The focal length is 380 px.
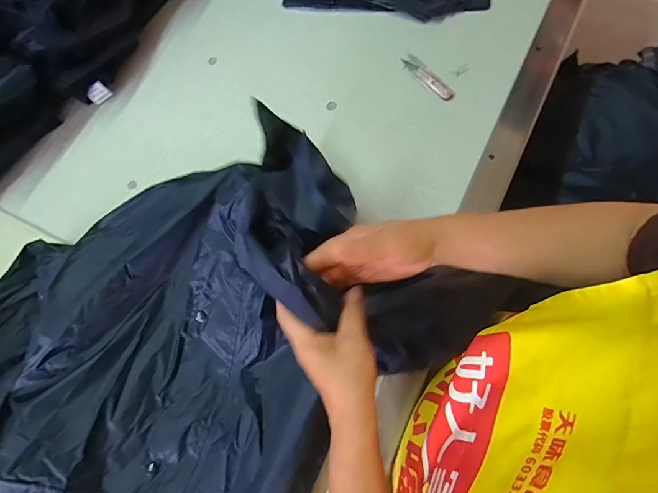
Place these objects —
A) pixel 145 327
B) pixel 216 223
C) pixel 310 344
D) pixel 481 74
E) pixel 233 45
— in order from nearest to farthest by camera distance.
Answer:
pixel 310 344 → pixel 216 223 → pixel 145 327 → pixel 481 74 → pixel 233 45

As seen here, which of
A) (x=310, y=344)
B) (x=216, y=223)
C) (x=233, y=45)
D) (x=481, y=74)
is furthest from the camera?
(x=233, y=45)

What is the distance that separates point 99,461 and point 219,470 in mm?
154

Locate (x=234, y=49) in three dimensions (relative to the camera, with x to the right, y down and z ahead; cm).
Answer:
(-15.3, -32.2, 63.1)

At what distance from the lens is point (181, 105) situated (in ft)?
2.064

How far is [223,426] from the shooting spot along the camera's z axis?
47.2 centimetres

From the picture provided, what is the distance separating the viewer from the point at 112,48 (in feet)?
1.997

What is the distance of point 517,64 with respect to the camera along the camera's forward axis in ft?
1.851

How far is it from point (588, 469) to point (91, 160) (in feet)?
2.333

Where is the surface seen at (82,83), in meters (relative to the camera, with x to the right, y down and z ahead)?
(-0.385, -0.256, 0.617)

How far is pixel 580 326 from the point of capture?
23.8cm

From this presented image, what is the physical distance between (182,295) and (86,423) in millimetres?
181

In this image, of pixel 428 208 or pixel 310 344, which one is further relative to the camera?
pixel 428 208

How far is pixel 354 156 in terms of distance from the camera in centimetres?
56.7

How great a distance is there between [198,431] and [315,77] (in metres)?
0.531

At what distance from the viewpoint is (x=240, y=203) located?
42.2 cm

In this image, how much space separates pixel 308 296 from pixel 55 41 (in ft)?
1.700

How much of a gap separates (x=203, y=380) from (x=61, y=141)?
45.9 cm

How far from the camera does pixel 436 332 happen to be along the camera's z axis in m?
0.399

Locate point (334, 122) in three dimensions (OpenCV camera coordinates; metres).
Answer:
(0.010, -0.190, 0.584)

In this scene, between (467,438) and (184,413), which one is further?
(184,413)

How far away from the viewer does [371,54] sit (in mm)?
604

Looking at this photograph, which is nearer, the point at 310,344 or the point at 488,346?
the point at 488,346
